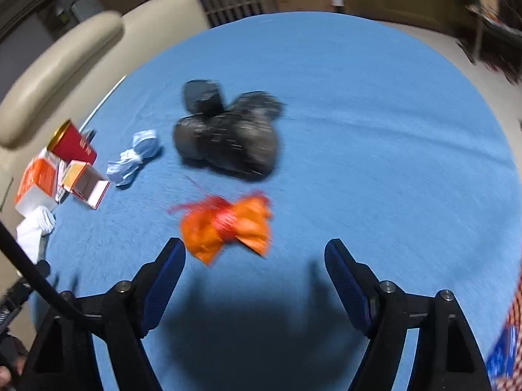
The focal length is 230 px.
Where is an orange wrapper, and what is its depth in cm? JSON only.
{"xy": [226, 226], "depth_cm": 15.6}
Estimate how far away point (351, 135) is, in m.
0.195
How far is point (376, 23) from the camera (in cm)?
33.3
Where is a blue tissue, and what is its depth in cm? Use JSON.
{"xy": [137, 155], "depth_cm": 24.7}
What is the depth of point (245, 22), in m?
0.501
